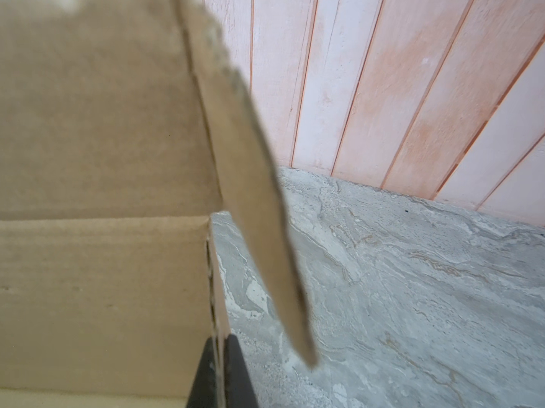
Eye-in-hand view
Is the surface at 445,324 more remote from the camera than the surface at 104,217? yes
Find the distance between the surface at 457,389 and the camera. around 266 millimetres
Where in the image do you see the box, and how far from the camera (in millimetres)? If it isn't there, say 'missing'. 29,169, 50 millimetres
